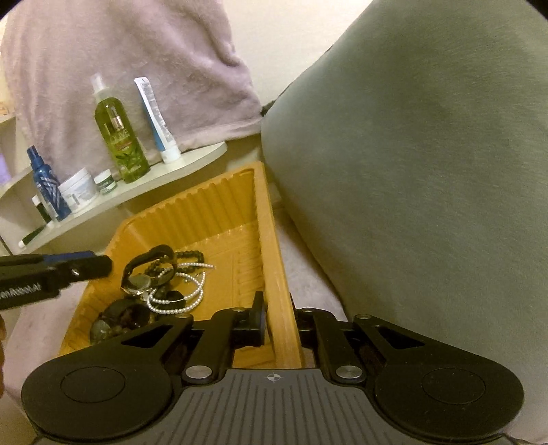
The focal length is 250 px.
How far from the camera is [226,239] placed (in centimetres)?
30.3

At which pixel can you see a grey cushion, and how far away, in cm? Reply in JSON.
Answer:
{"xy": [411, 171], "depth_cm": 11.8}

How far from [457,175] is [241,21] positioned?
0.386 meters

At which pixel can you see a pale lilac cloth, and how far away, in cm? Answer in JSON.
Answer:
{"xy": [308, 277], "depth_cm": 23.7}

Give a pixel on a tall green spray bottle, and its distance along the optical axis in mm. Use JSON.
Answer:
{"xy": [119, 137], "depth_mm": 294}

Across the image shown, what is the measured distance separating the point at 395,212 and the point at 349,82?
0.090m

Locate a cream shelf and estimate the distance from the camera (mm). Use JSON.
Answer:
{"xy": [158, 176], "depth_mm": 312}

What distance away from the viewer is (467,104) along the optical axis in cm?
8.1

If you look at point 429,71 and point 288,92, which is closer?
point 429,71

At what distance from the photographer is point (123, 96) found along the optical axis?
29.3cm

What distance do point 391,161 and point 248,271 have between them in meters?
0.159

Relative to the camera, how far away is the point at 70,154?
1.051 ft

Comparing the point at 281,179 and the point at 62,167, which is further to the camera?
the point at 62,167

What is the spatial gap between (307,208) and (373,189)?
84 millimetres

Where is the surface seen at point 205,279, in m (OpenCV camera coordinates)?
(-0.071, 0.043, 0.248)

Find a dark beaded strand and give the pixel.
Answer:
(188, 254)

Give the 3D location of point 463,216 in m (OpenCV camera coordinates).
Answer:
(0.090, -0.010, 0.097)

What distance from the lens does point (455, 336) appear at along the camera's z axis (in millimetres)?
113

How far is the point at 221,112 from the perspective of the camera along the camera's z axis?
1.112 ft

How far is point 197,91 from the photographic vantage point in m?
0.315

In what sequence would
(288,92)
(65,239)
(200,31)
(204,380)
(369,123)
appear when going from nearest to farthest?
(204,380) < (369,123) < (288,92) < (200,31) < (65,239)

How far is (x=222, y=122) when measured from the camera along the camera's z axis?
1.139 ft
